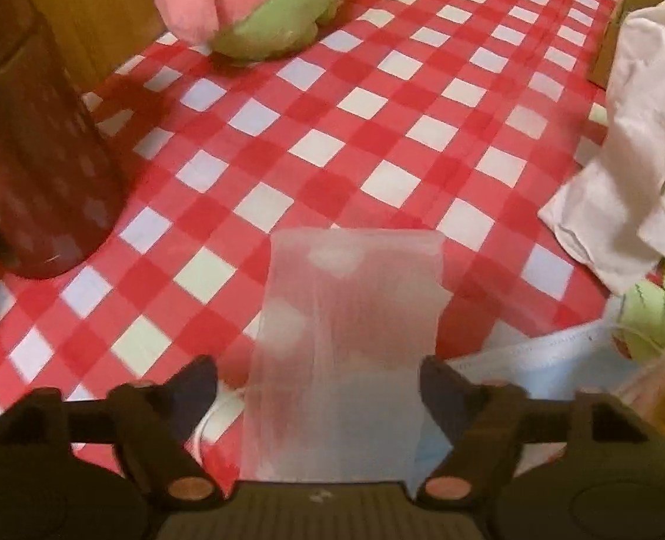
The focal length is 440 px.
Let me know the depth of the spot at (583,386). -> 196 mm
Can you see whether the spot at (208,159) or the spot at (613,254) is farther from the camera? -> the spot at (208,159)
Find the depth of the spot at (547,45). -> 332 mm
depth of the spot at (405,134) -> 283 mm
